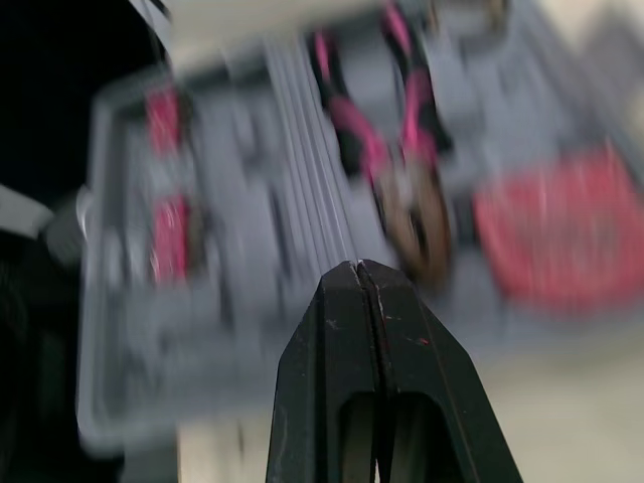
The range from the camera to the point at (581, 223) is 14.5 centimeters.
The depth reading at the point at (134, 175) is 23.5 centimeters.
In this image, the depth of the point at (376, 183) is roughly 17.6 centimeters.
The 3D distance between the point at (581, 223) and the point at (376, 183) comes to 8.1 centimeters.
